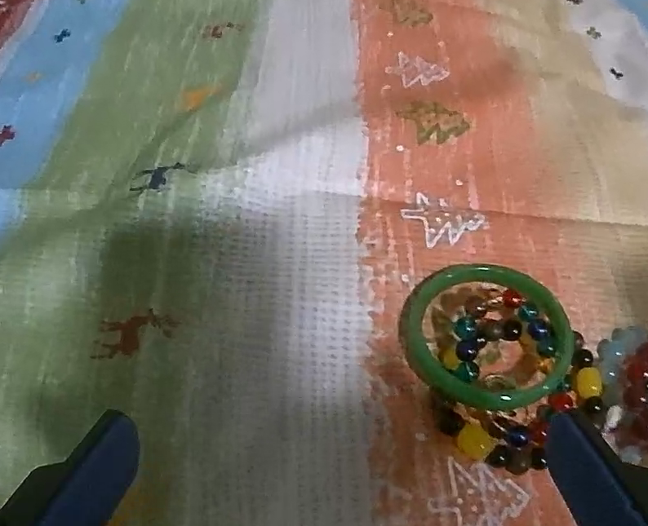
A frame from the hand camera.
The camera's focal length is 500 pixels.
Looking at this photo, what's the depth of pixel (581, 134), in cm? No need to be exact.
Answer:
Around 30 cm.
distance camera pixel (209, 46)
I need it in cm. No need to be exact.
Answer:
Around 32 cm.
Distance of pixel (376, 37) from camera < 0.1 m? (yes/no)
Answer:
No.
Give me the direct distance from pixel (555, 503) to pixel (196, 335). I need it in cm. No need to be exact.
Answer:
Around 17 cm.
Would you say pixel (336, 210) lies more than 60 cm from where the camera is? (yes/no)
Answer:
No.
